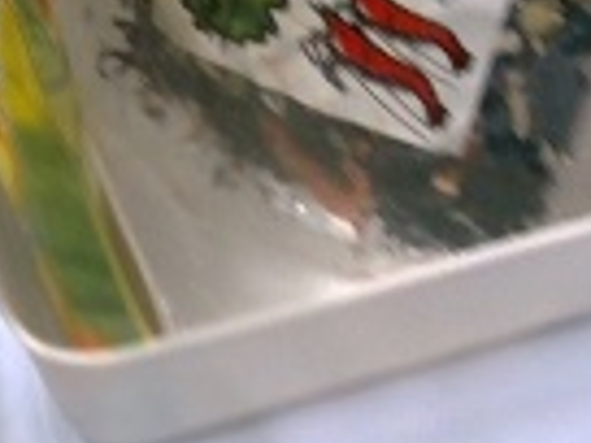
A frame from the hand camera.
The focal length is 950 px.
What's the distance from my viewpoint to the surface at x=388, y=427 in inches? Just the number. Answer: 10
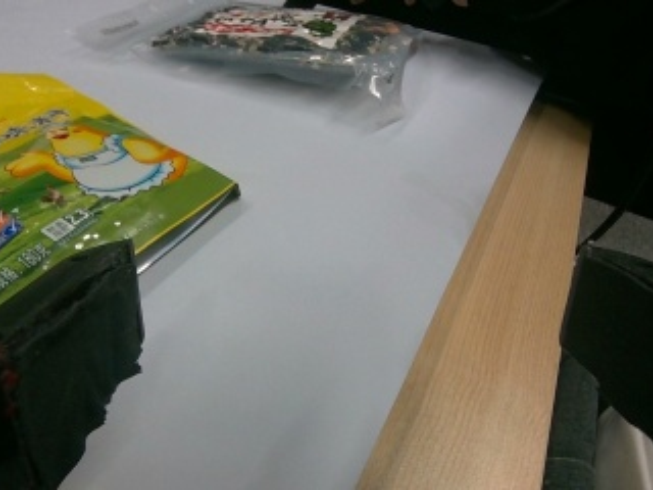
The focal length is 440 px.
What's the distance from my viewpoint to the surface at x=392, y=176 in inches? Just the number. Answer: 10
